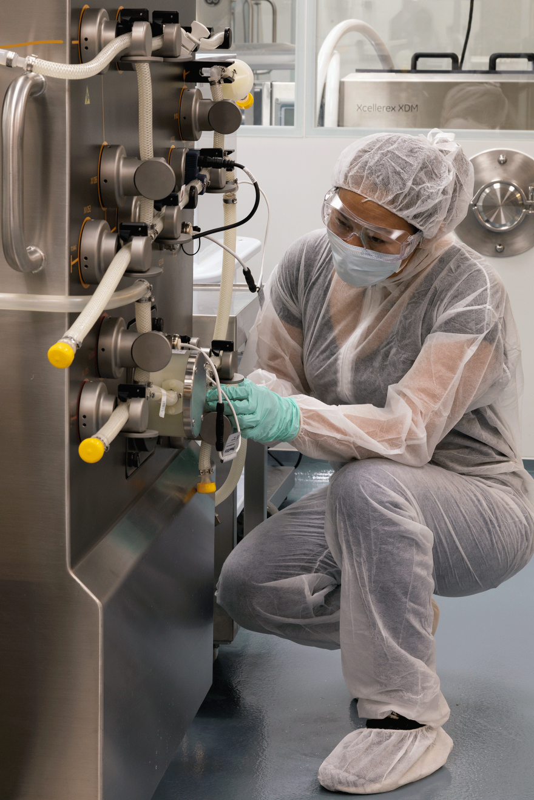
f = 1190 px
Quick check: width of the green nitrile glove near x=260, y=412? No need to be exact.
0.1 m.
I'd like the real length of the white bouffant cap near x=411, y=177, please. No need to be exact.
0.3 m.
Would the white shoe cover near x=384, y=759 make it through a 0.2 m-wide passage?
Yes.
